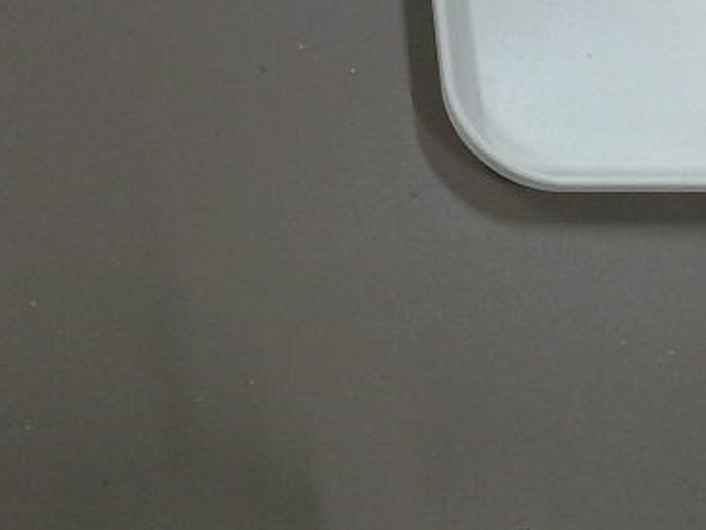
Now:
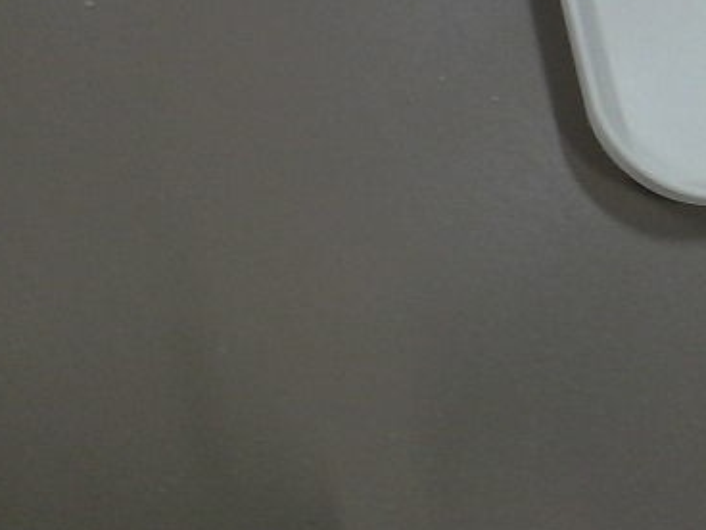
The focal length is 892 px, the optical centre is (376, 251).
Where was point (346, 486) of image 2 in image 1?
[152, 448]
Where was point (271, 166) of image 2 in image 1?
[112, 121]
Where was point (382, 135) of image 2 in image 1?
[232, 99]
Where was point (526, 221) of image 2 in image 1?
[370, 196]
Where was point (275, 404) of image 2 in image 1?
[88, 361]
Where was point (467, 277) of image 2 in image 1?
[302, 247]
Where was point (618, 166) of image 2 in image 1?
[471, 147]
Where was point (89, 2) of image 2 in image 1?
out of view
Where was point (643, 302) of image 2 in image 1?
[480, 284]
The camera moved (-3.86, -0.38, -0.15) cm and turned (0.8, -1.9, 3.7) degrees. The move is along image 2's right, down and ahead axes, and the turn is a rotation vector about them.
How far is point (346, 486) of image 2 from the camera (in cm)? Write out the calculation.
Same point in image 1: (152, 448)
Lens distortion: small
Corrected for the turn = (152, 448) rotated by (-0.8, 1.9, -3.7) degrees = (196, 473)
Parallax in x = 196 - 346 = -150 px
Pixels from centre = 196 - 376 = -180 px
Depth = (focal length * move right - pixels from centre * move ahead) / parallax = (892 * (-3.86) - (-180) * (-0.15)) / (-150) = (-3443.12 - 27) / (-150) = -3470.12 / (-150) = 23.1 cm
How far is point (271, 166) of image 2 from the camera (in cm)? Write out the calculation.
Same point in image 1: (112, 121)
Lens distortion: small
Corrected for the turn = (112, 121) rotated by (-0.8, 1.9, -3.7) degrees = (137, 151)
Parallax in x = 137 - 271 = -134 px
Pixels from centre = 137 - 376 = -239 px
Depth = (focal length * move right - pixels from centre * move ahead) / parallax = (892 * (-3.86) - (-239) * (-0.15)) / (-134) = (-3443.12 - 35.85) / (-134) = -3478.97 / (-134) = 26.0 cm
